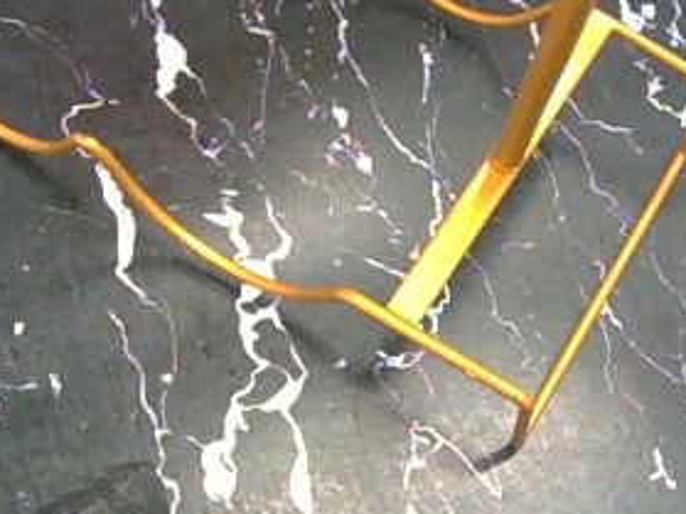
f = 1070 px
Q1. Could you figure out which of the surface at column 3, row 436 and the surface at column 89, row 50 is farther away? Use a full sentence.
A1. When the surface at column 3, row 436 and the surface at column 89, row 50 are compared by camera distance, the farther is the surface at column 89, row 50.

Q2. How far off is the surface at column 111, row 109 from the surface at column 288, row 269? Use a full sentence.
A2. The real-world distance between the surface at column 288, row 269 and the surface at column 111, row 109 is approximately 3.6 inches.

Q3. How far away from the viewer does the surface at column 15, row 320 sit? Use a full sentence.
A3. In this image, the depth of the surface at column 15, row 320 is roughly 15.3 inches.

Q4. What depth would a depth sensor at the camera report for the surface at column 288, row 269? Use a full sentence.
A4. The distance between the camera and the surface at column 288, row 269 comes out to 15.9 inches.

Q5. So how far away from us is the surface at column 28, row 453 in this picture? Use a full sentence.
A5. The surface at column 28, row 453 lies at roughly 14.6 inches from the camera.

Q6. Guess how far the surface at column 392, row 397 is from the lens. Use a full sentence.
A6. Along the camera's viewing axis, the surface at column 392, row 397 is 15.2 inches out.

Q7. What is the direct line distance between the surface at column 28, row 453 and the surface at column 89, row 50? Use a full sentence.
A7. The estimated distance from the surface at column 89, row 50 to the surface at column 28, row 453 is 6.2 inches.

